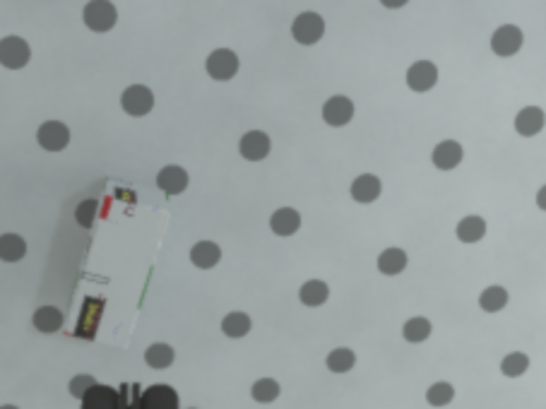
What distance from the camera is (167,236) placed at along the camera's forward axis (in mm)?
276

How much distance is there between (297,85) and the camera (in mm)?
263

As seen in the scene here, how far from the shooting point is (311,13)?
254 mm

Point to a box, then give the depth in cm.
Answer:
(116, 263), 24.9 cm

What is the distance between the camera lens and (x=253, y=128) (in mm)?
266

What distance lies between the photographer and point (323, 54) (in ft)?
0.86

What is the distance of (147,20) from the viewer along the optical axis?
0.24 metres

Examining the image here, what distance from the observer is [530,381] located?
343 mm
